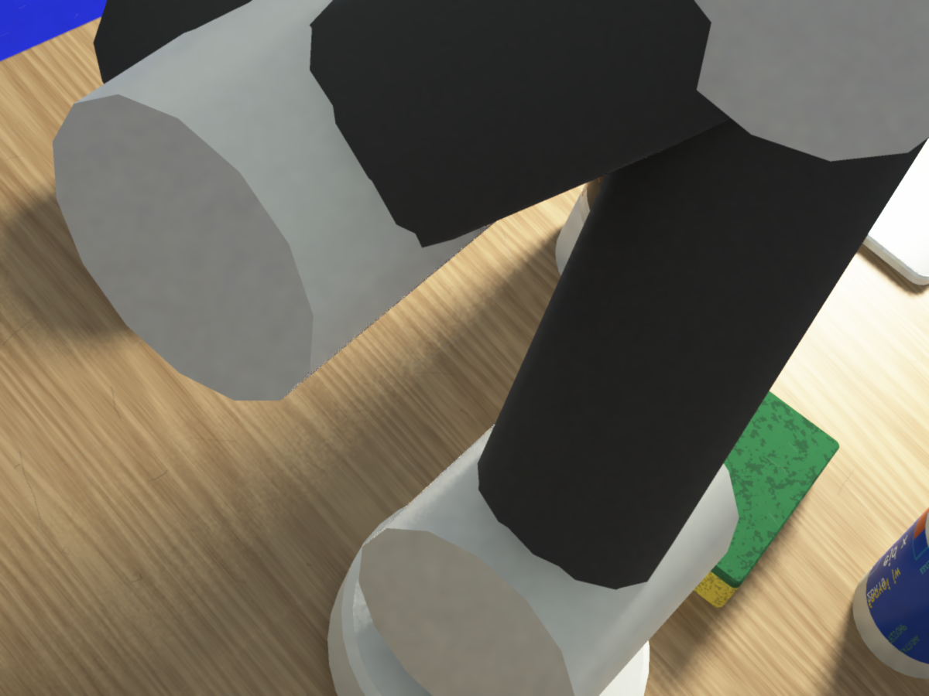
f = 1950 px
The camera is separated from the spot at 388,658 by 805 millimetres.
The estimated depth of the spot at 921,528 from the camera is 870 millimetres.
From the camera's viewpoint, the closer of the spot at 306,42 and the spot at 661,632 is the spot at 306,42.
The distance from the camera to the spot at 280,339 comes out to 557 millimetres.
